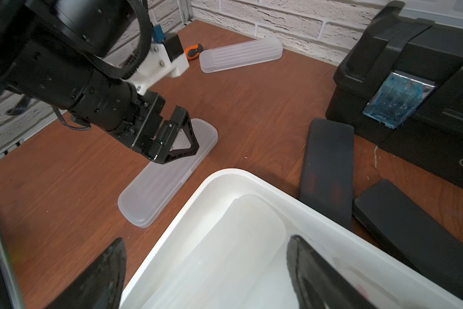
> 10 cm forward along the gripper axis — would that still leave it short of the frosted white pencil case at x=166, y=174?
yes
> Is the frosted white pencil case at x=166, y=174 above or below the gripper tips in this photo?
above
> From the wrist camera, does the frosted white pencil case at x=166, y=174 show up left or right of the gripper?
left
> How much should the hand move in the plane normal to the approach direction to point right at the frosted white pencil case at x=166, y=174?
left 8.2 cm, down 13.1 cm
